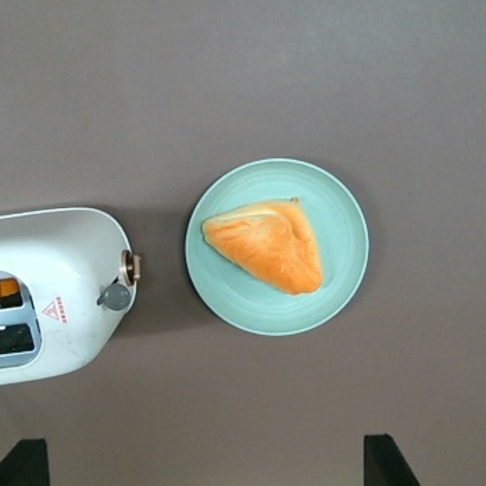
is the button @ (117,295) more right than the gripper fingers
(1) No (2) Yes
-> (1)
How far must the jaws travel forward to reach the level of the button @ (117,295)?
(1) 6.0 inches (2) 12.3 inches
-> (2)
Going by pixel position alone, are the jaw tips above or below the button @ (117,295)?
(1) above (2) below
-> (2)
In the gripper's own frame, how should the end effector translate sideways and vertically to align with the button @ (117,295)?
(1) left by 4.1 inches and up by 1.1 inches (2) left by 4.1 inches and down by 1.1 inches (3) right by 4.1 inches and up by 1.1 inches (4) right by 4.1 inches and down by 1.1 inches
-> (2)
